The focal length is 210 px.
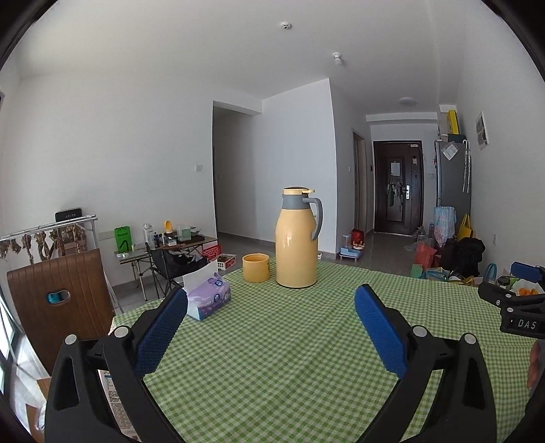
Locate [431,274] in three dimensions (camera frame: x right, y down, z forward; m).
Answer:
(1.512, 0.427, 1.510)

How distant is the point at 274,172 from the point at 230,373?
11.148ft

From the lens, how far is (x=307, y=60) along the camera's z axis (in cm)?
206.1

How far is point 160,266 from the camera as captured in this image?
1.547 meters

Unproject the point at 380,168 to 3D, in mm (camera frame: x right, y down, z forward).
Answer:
(2640, -1446, 4392)

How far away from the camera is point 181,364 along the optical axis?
312 mm

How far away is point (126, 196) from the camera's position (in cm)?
197.3

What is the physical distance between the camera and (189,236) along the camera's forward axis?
2285 mm

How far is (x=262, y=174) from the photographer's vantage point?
365.4cm

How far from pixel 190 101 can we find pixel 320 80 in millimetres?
1964

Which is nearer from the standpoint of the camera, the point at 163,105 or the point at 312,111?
the point at 163,105

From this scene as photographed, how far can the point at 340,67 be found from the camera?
2.149 metres

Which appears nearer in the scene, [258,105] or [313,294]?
[313,294]

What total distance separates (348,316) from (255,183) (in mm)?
3505

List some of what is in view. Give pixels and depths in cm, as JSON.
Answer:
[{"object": "green checked cloth", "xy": [273, 341], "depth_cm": 39.6}, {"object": "yellow thermos jug", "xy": [296, 239], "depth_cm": 61.4}, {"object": "yellow cup", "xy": [256, 266], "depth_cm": 68.7}, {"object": "purple tissue box", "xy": [208, 295], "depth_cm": 48.9}]

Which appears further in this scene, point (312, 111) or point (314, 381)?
point (312, 111)

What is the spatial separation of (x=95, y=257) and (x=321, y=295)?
0.708 meters

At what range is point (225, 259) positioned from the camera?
9.662ft
